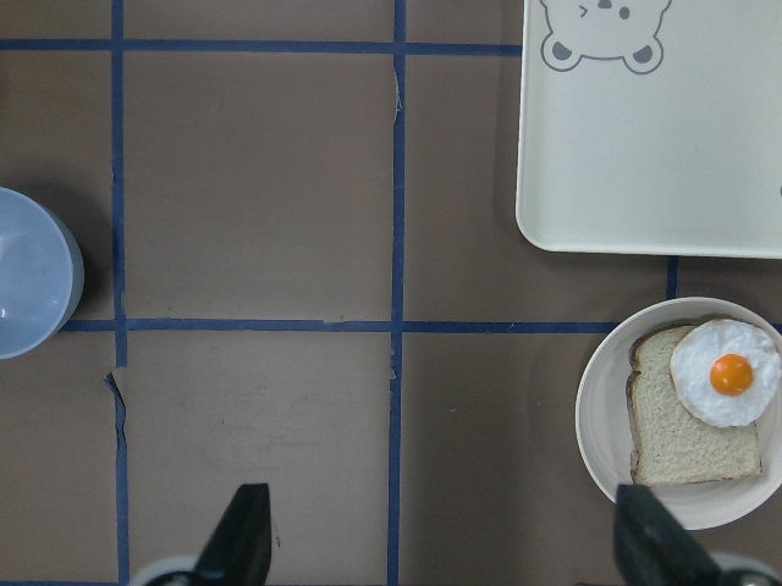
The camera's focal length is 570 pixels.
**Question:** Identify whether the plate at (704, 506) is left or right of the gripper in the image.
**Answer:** Right.

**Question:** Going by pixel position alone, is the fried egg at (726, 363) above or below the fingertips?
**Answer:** Above.

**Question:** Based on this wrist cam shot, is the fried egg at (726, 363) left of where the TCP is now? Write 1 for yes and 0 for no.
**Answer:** 0

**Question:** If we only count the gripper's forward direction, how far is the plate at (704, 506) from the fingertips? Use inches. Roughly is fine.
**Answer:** 12 in.

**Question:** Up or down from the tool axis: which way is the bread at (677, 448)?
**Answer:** Down.

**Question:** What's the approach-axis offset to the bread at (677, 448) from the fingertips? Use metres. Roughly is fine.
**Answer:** 0.31 m.

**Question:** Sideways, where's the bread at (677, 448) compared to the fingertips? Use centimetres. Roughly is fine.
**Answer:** Right: 23 cm.

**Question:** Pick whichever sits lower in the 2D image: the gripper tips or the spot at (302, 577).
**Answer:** The spot at (302, 577).

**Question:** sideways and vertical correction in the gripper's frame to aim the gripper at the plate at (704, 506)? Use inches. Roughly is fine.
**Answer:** Right: 10 in; down: 6 in.

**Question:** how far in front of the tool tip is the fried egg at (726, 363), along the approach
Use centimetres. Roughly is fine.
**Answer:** 31 cm.

